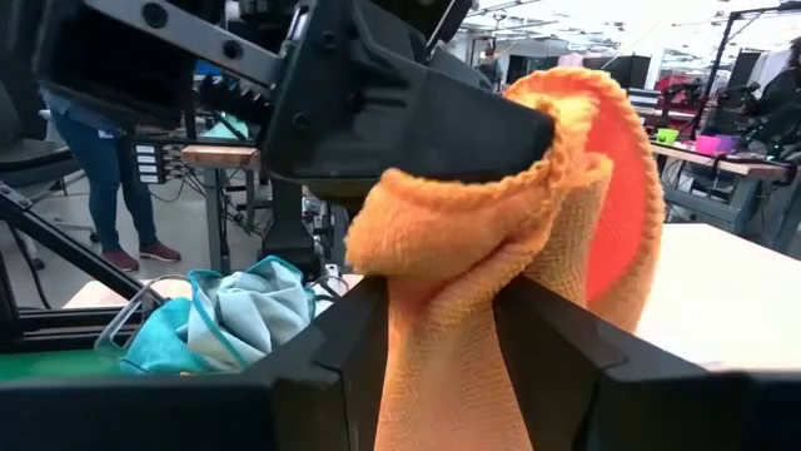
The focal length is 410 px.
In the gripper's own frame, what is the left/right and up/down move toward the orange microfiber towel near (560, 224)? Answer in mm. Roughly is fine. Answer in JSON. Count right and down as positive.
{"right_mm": 28, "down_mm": -22}

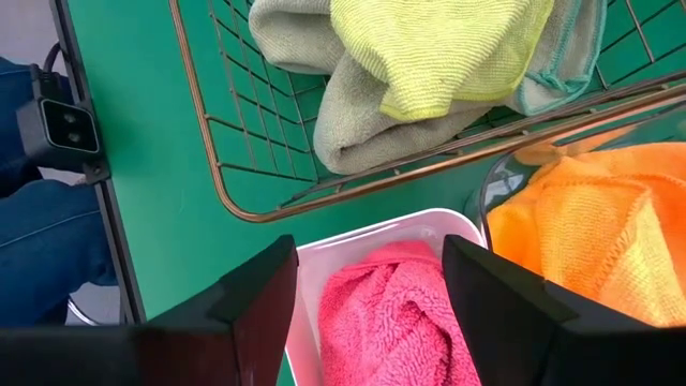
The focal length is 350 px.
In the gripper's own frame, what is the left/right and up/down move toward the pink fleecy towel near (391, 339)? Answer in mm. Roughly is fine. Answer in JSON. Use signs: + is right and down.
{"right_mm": 17, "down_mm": 88}

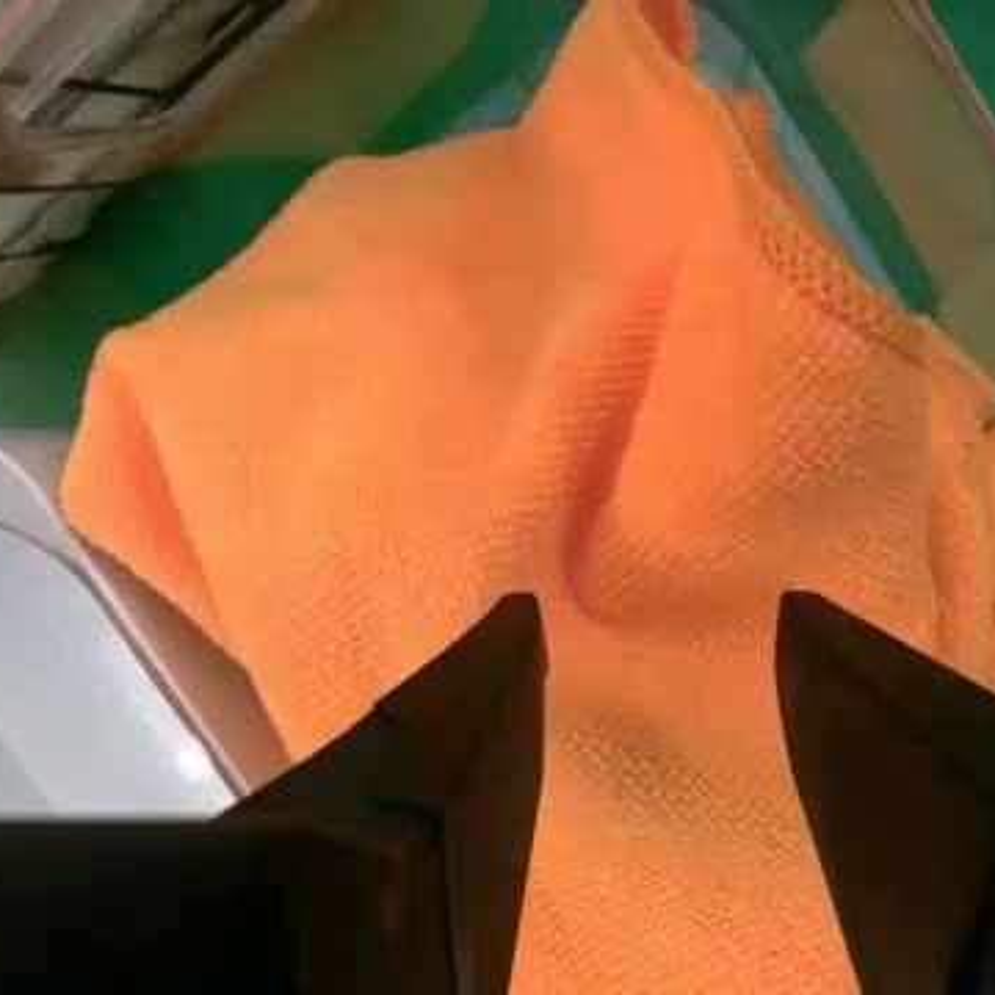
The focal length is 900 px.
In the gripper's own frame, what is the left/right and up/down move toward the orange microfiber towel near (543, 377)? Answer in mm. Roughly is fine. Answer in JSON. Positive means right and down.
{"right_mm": -15, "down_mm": -24}

